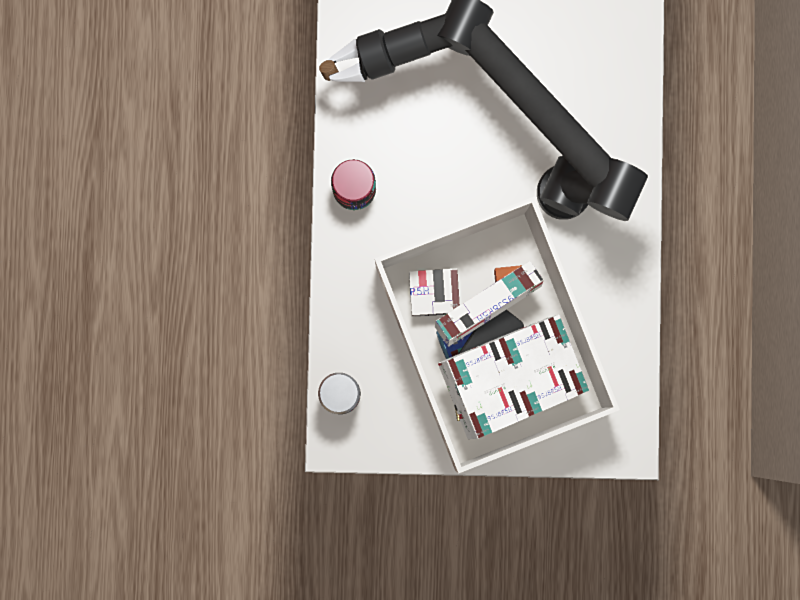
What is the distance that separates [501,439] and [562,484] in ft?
2.499

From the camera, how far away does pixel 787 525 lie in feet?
12.322

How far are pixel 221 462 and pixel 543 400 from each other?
1080 mm

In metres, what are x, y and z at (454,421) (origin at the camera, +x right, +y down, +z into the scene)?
(0.100, 0.222, 3.040)

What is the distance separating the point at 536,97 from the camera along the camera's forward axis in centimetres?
282.0

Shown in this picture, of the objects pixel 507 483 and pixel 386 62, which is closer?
pixel 386 62

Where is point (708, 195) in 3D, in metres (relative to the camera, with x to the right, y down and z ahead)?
(0.708, -0.240, 3.808)

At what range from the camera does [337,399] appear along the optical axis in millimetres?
2935

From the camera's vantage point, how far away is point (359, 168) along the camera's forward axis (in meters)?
2.957

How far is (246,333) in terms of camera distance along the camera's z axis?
3781mm

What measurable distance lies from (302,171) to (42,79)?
2.085 feet

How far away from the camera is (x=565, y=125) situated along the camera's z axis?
110.53 inches

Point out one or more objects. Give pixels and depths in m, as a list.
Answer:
- box (433, 292): 3.008 m

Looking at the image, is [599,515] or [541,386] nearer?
[541,386]

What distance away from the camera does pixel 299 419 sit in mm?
3767

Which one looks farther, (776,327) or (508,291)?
(776,327)

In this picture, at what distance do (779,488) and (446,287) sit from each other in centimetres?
117.1

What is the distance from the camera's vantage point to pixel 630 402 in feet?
9.998
